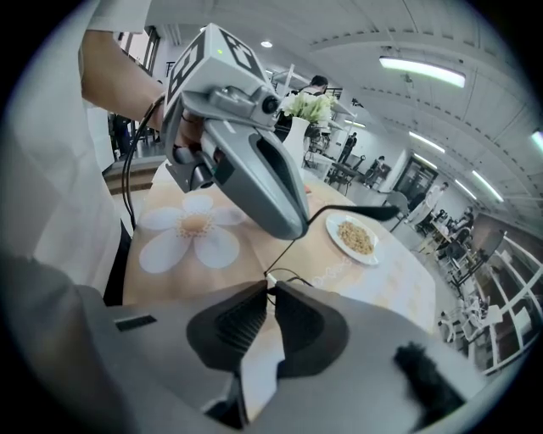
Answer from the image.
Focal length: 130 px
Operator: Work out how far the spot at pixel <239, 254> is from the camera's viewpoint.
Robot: Around 6.6in
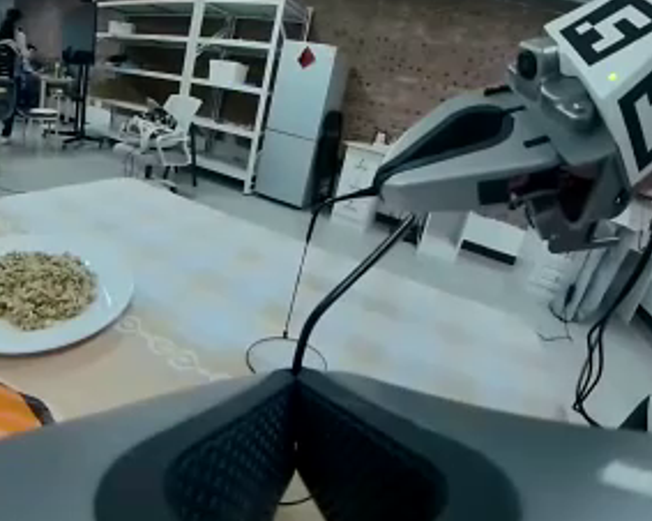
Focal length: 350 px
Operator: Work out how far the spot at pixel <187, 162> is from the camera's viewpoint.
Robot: Around 101.3in
